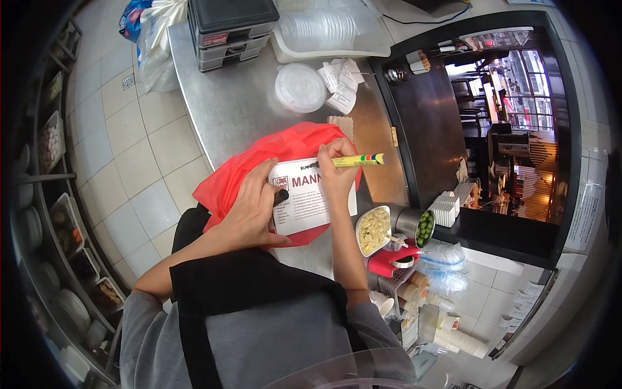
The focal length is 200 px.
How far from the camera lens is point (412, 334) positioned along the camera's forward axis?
948mm

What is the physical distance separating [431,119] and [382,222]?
57.7cm

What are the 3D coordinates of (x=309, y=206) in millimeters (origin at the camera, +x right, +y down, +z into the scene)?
(-13, 15, 357)

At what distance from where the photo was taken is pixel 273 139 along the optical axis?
39.5 cm

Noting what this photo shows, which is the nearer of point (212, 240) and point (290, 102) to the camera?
point (212, 240)

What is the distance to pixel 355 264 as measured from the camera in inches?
14.68

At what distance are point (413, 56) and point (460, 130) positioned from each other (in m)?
0.629

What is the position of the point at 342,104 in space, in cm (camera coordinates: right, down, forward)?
(7.1, -26.8, 52.0)

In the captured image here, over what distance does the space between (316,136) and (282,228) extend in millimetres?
201

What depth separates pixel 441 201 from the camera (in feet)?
2.482

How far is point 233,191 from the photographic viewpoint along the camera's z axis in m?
0.347

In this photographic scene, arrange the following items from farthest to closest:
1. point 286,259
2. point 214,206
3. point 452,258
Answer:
point 452,258, point 286,259, point 214,206

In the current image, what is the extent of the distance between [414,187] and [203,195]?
2.421 feet

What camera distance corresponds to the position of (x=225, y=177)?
1.149 feet

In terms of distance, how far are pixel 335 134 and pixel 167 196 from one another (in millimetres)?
1169

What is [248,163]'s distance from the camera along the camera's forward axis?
36.4 centimetres

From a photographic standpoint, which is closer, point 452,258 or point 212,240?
point 212,240

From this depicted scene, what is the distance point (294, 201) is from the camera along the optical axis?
33.9 cm

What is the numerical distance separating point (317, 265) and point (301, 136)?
0.392 meters

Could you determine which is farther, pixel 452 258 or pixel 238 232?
pixel 452 258

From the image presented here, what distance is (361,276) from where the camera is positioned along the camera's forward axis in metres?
0.377

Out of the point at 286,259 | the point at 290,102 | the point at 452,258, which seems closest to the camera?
the point at 290,102

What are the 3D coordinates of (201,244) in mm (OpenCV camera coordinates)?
(-179, 71, 264)
